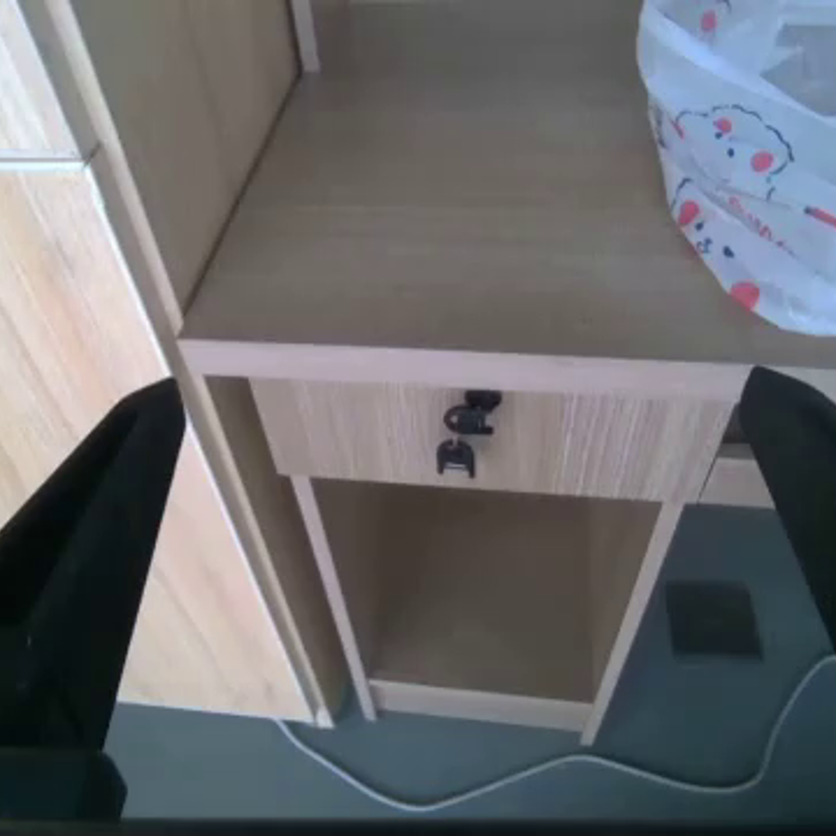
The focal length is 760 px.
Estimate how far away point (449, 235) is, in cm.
48.4
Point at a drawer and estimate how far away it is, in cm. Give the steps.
Pixel: (581, 444)
Opposite edges: (265, 429), (713, 451)
Apparent size = √((713 - 265)² + (451 - 429)²) = 449 px
True size ≈ 28.7 cm
Distance = focal length × true size / apparent size = 760 × 28.7 / 449 = 48.6 cm
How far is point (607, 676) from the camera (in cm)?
77.6
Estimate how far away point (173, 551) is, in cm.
62.8
